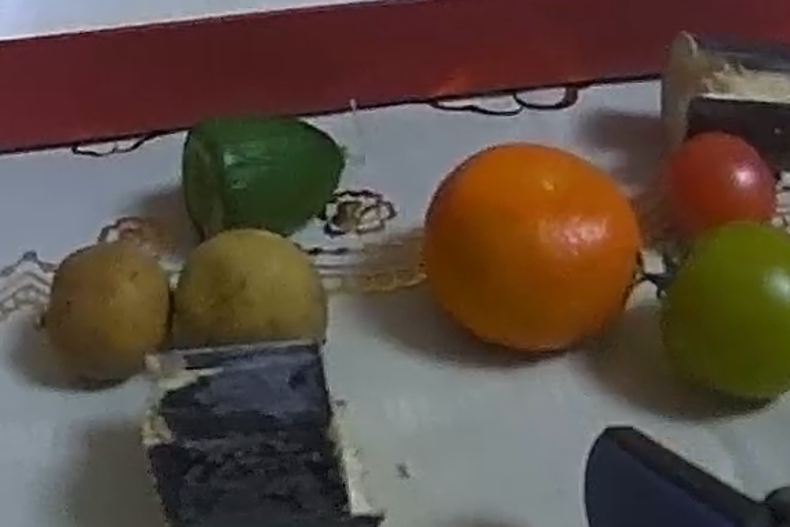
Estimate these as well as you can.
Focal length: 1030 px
<question>Tell me the width of the orange at pixel (528, 229) in the real world.</question>
<answer>Approx. 4.3 cm</answer>
<question>Compute the norm of the vector from the small red tomato at pixel (720, 180) to the orange at pixel (528, 229).</question>
<answer>Approx. 5.8 cm</answer>
